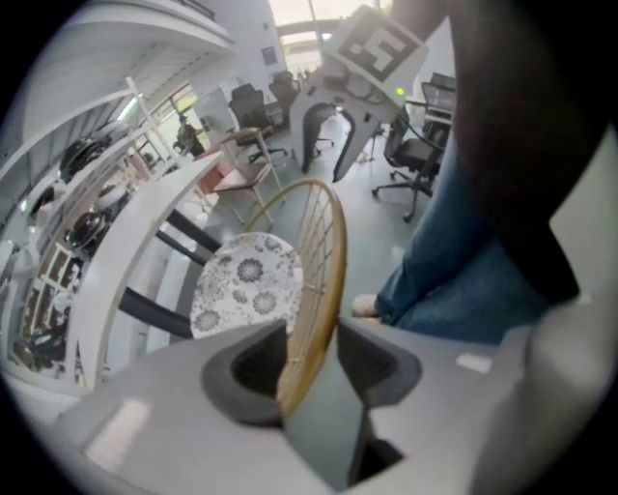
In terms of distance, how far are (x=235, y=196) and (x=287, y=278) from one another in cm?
164.6

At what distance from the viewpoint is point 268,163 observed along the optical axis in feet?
3.26

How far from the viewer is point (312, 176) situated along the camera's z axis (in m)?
1.51

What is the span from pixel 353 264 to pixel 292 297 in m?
0.66

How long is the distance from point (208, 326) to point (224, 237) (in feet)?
3.59

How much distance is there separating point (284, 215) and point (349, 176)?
2.609 feet

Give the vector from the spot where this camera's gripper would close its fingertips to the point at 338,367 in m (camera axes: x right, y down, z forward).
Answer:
(0.146, 0.589, 0.527)

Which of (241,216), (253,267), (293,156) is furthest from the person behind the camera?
(293,156)

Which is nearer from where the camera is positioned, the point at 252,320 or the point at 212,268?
the point at 252,320

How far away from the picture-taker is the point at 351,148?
0.15m

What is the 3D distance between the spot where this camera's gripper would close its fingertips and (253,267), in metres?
0.39

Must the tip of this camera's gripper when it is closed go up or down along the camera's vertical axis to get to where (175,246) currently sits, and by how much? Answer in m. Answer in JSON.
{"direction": "up", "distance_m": 0.064}

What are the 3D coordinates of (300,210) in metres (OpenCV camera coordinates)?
(-0.079, -0.333, 1.253)

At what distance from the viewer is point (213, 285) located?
44.0 centimetres

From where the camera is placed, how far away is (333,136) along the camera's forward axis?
85.00 inches

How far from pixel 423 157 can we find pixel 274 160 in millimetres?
1885

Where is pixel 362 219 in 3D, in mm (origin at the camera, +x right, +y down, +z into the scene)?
(412, -218, 1080)

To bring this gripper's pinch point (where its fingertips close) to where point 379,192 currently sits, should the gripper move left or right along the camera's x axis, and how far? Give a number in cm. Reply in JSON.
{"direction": "right", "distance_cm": 63.3}

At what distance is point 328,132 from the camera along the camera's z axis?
232.2cm

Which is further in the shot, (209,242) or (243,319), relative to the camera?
(209,242)

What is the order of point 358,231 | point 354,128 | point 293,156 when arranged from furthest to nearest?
point 293,156, point 358,231, point 354,128

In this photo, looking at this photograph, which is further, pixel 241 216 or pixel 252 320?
pixel 241 216

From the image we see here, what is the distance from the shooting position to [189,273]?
108.0cm

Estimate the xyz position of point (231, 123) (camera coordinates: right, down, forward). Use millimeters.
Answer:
(-1926, -3067, 2645)

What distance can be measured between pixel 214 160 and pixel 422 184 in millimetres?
1350

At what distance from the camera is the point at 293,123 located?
139 mm

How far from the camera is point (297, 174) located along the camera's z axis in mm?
1582
